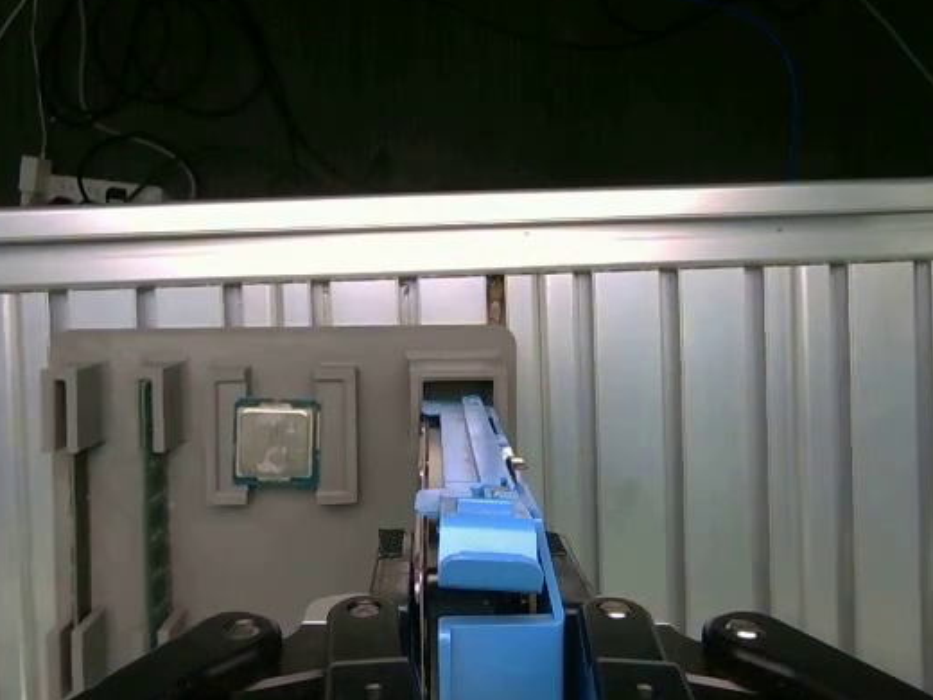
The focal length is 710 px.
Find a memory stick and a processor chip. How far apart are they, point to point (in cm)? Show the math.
Memory stick: pixel (153, 510), depth ~ 29.7 cm
Processor chip: pixel (277, 442), depth ~ 30.2 cm
Difference across the image ~ 5.9 cm
Depth difference = 30.2 - 29.7 = 0.5 cm
Total distance = sqrt(difference across the image**2 + depth difference**2) = sqrt(5.9**2 + 0.5**2) = 5.9 cm
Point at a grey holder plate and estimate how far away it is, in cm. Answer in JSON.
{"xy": [97, 365], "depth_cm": 30.8}
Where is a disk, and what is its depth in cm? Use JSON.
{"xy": [470, 463], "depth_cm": 18.8}
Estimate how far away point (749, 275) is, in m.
0.326
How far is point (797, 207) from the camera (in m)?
0.324
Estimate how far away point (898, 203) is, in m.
0.324
